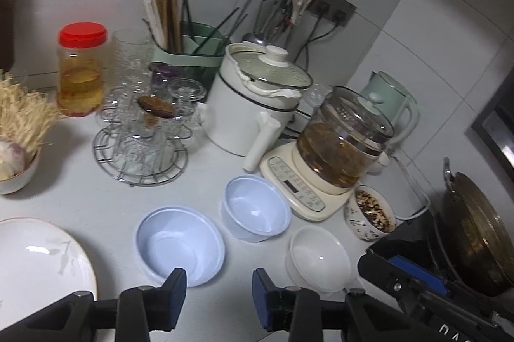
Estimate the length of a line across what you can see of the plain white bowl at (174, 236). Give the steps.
True size ~ 12.8 cm
Opposite edges: (134, 237), (225, 253)
Apparent size = sqrt((225 - 134)**2 + (253 - 237)**2) = 92 px
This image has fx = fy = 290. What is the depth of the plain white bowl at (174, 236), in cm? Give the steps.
Depth = focal length * true size / apparent size = 290 * 12.8 / 92 = 40.3 cm
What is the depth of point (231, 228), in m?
0.451
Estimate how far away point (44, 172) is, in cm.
40.6
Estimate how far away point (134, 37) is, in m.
0.479
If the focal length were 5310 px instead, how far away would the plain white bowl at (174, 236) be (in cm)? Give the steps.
Depth = focal length * true size / apparent size = 5310 * 12.8 / 92 = 738.8 cm
